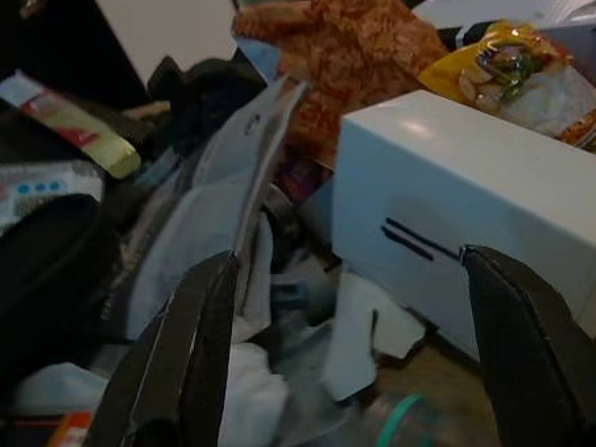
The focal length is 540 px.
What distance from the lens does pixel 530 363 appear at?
8.0cm

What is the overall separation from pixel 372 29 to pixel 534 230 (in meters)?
0.199

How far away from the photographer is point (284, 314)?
9.24 inches

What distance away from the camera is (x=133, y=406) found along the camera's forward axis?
0.229 feet

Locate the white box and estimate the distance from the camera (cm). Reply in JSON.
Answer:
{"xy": [483, 208], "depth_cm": 15.2}

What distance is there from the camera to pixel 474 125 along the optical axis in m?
0.177

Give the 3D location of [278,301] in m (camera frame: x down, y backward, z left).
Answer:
(0.033, -0.235, 0.008)

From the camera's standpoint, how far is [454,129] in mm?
176

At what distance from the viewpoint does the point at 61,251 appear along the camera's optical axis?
270 mm

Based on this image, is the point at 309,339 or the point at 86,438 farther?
the point at 309,339

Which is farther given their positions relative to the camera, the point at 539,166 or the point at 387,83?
the point at 387,83

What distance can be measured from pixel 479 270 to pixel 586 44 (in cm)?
24.2

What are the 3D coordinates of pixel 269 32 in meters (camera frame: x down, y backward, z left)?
(-0.118, -0.325, 0.018)

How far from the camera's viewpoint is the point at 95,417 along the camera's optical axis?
7.0cm

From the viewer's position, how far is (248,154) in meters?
0.251

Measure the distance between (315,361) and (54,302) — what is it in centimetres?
13.3

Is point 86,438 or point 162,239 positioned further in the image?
point 162,239

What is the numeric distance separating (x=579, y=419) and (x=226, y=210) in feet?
0.590
